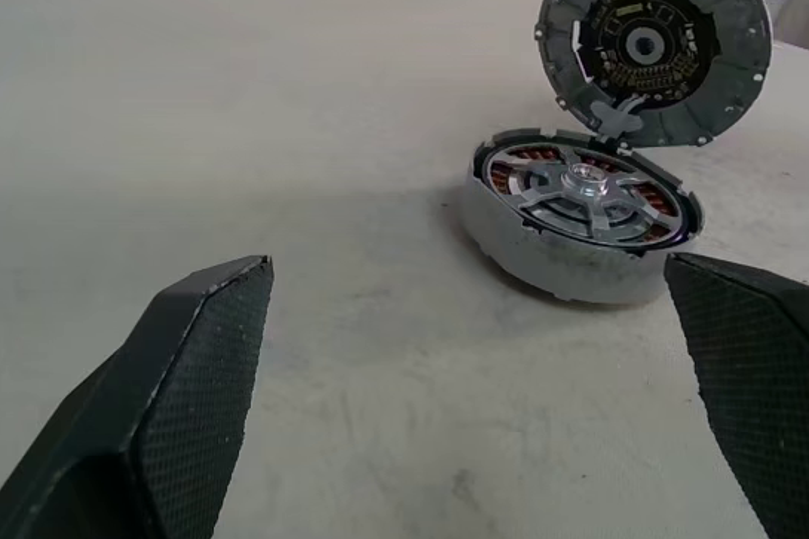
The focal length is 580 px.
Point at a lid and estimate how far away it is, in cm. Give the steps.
Pixel: (652, 31)
Edges: (536, 37), (769, 37)
Size in the image = 769 - 536 = 233 px
Physical size ≈ 8.3 cm
Depth = focal length × physical size / size in the image = 580 × 8.3 / 233 = 20.7 cm
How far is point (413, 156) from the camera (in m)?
0.29
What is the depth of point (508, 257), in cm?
21.3
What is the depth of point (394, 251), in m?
0.23
